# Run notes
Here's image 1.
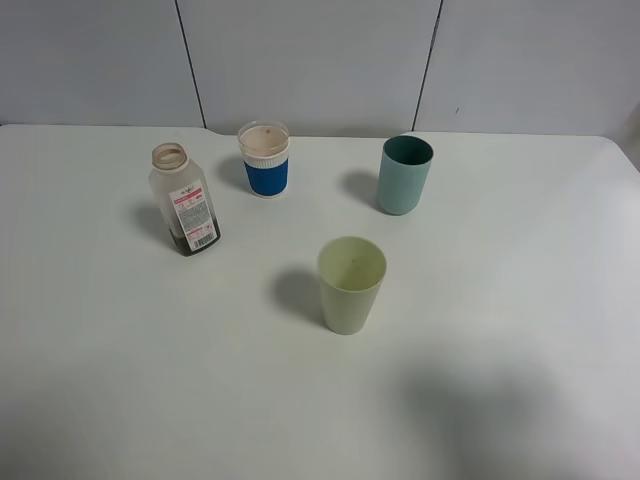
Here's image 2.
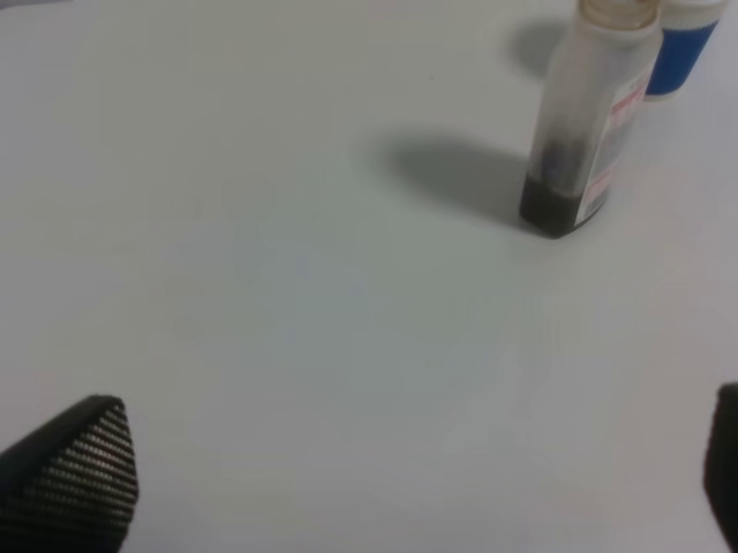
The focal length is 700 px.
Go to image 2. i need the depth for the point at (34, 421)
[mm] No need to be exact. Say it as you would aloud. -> three hundred forty-five millimetres
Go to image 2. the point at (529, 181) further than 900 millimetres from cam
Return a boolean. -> false
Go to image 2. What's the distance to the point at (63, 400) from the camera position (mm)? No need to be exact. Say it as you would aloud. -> three hundred fifty-two millimetres
